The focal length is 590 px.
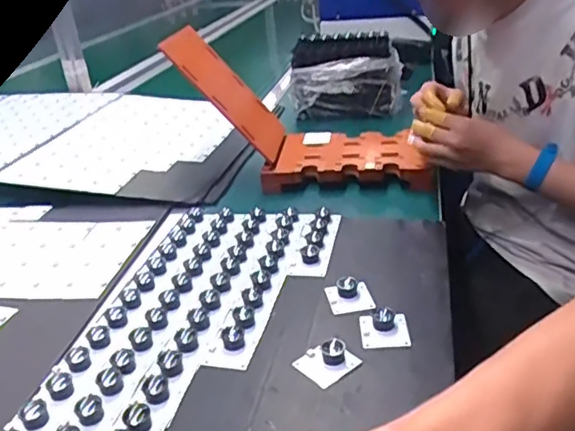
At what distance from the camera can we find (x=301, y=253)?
2.242ft

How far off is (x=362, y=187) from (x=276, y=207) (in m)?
0.138

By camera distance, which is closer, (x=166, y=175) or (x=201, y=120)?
(x=166, y=175)

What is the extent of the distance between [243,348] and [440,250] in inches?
10.77

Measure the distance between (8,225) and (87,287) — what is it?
242 millimetres

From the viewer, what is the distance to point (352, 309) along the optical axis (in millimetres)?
592

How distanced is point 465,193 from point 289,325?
551 mm

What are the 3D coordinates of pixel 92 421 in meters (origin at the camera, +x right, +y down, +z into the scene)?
(-0.159, 0.169, 0.479)

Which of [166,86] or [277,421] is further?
[166,86]

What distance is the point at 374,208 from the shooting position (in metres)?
0.840

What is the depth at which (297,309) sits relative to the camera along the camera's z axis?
60.7 centimetres

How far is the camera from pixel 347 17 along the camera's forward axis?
1.584m

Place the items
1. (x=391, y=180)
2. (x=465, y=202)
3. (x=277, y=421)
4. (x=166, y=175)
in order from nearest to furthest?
(x=277, y=421) → (x=391, y=180) → (x=166, y=175) → (x=465, y=202)

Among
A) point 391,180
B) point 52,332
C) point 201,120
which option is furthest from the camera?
point 201,120

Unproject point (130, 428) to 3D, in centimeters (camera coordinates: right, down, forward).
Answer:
(-12.5, 16.8, 46.4)

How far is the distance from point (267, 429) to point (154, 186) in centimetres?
52.9

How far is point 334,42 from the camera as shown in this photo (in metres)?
1.121

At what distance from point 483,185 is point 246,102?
410mm

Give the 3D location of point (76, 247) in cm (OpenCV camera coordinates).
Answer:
(-28.1, 4.2, 78.0)

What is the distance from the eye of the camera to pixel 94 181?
35.95 inches

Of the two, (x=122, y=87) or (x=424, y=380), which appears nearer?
(x=424, y=380)

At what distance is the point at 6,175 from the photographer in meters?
0.935

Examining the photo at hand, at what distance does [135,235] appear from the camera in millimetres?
785
